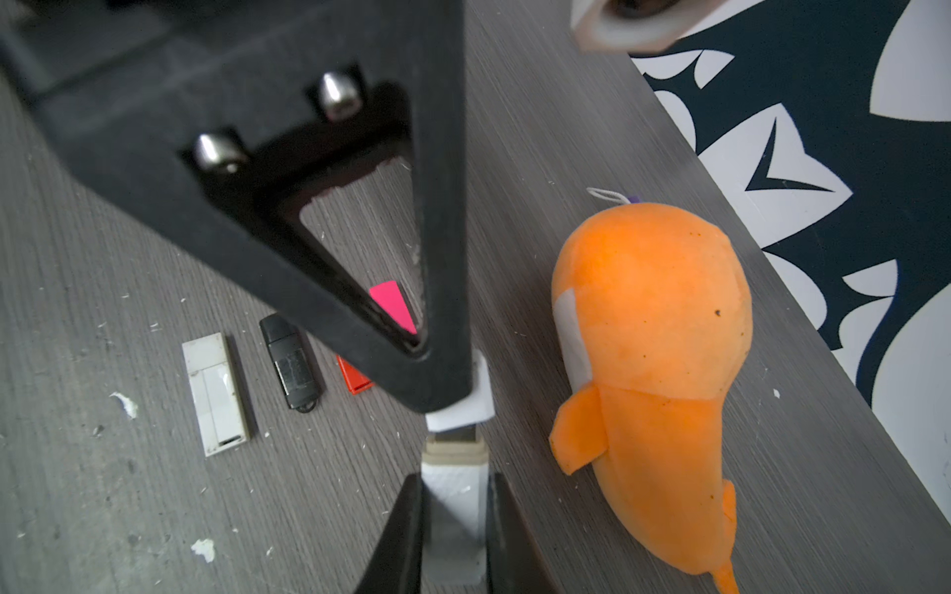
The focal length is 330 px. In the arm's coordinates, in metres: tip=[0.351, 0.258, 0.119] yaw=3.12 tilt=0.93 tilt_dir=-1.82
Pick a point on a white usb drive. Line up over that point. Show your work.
White usb drive: at (454, 470)
Where the gripper would land: (460, 489)
Error right in the picture: about -0.004 m
Error up in the picture: about 0.005 m
Picture right, in the arm's axes = (cos(yaw), sin(yaw)) = (cos(3.12), sin(3.12)) = (-1.000, 0.022)
Picture up, in the arm's axes = (-sin(yaw), cos(yaw)) = (-0.022, -1.000)
Move = error right * picture right + error up * picture up = -0.004 * (-1.000, 0.022) + 0.005 * (-0.022, -1.000) = (0.004, -0.005) m
New position = tip + move = (0.351, 0.258) + (0.004, -0.005) = (0.355, 0.253) m
Distance to move = sqrt(0.004^2 + (-0.005)^2) = 0.006 m
Lined up already (within 0.02 m)? 0.006 < 0.02, so yes
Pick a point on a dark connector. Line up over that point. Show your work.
Dark connector: at (453, 435)
Where the gripper would land: (460, 489)
Error right in the picture: about -0.005 m
Error up in the picture: about 0.013 m
Picture right, in the arm's axes = (cos(yaw), sin(yaw)) = (cos(3.12), sin(3.12)) = (-1.000, 0.022)
Picture up, in the arm's axes = (-sin(yaw), cos(yaw)) = (-0.022, -1.000)
Move = error right * picture right + error up * picture up = -0.005 * (-1.000, 0.022) + 0.013 * (-0.022, -1.000) = (0.005, -0.013) m
New position = tip + move = (0.351, 0.258) + (0.005, -0.013) = (0.356, 0.245) m
Distance to move = sqrt(0.005^2 + (-0.013)^2) = 0.014 m
Lined up already (within 0.02 m)? 0.014 < 0.02, so yes
